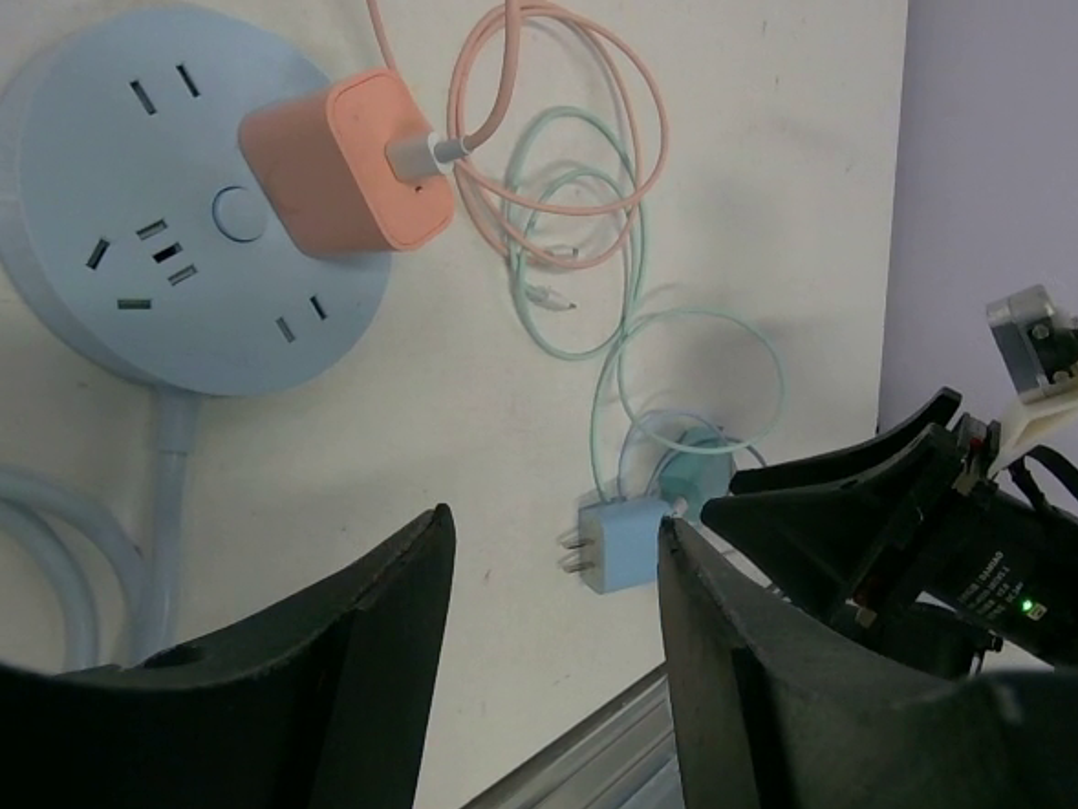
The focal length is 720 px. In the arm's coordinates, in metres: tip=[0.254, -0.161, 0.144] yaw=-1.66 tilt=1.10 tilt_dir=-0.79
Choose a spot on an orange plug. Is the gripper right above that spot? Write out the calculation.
Orange plug: at (315, 147)
Spot straight below the gripper: (245, 460)
Gap right in the image ~ -0.011 m (as if seen from straight overhead; perspective puts the point's pixel right of the landing spot)
Gap up in the image ~ 0.085 m
Image right, in the arm's axes = (cos(yaw), sin(yaw)) = (cos(-1.66), sin(-1.66)) = (-0.089, -0.996)
Image up, in the arm's axes = (-sin(yaw), cos(yaw)) = (0.996, -0.089)
Move = gap right * image right + gap up * image up = -0.011 * (-0.089, -0.996) + 0.085 * (0.996, -0.089) = (0.086, 0.003) m
Target = tip + move = (0.254, -0.161) + (0.086, 0.003) = (0.340, -0.158) m
Length of the move = sqrt(0.086**2 + 0.003**2) = 0.086 m
Lined up (within 0.02 m)? 0.086 >= 0.02, so no
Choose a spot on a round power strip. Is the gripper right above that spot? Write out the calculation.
Round power strip: at (143, 242)
Spot straight below the gripper: (245, 460)
Gap right in the image ~ -0.038 m
Gap up in the image ~ 0.062 m
Image right, in the arm's axes = (cos(yaw), sin(yaw)) = (cos(-1.66), sin(-1.66)) = (-0.089, -0.996)
Image up, in the arm's axes = (-sin(yaw), cos(yaw)) = (0.996, -0.089)
Move = gap right * image right + gap up * image up = -0.038 * (-0.089, -0.996) + 0.062 * (0.996, -0.089) = (0.065, 0.032) m
Target = tip + move = (0.254, -0.161) + (0.065, 0.032) = (0.319, -0.129) m
Length of the move = sqrt(0.065**2 + 0.032**2) = 0.072 m
Lined up (within 0.02 m)? 0.072 >= 0.02, so no
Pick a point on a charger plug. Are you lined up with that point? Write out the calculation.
Charger plug: at (615, 540)
Spot straight below the gripper: (245, 460)
Gap right in the image ~ 0.172 m
Gap up in the image ~ -0.058 m
Image right, in the arm's axes = (cos(yaw), sin(yaw)) = (cos(-1.66), sin(-1.66)) = (-0.089, -0.996)
Image up, in the arm's axes = (-sin(yaw), cos(yaw)) = (0.996, -0.089)
Move = gap right * image right + gap up * image up = 0.172 * (-0.089, -0.996) + (-0.058) * (0.996, -0.089) = (-0.073, -0.166) m
Target = tip + move = (0.254, -0.161) + (-0.073, -0.166) = (0.181, -0.327) m
Length of the move = sqrt((-0.073)**2 + (-0.166)**2) = 0.181 m
Lined up (within 0.02 m)? 0.181 >= 0.02, so no
